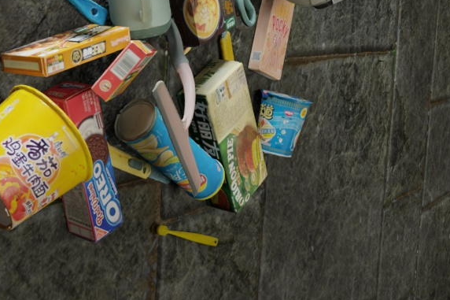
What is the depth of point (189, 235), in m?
1.18
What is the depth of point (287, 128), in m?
1.29
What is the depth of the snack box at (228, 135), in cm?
120.9
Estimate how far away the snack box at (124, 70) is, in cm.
93.0
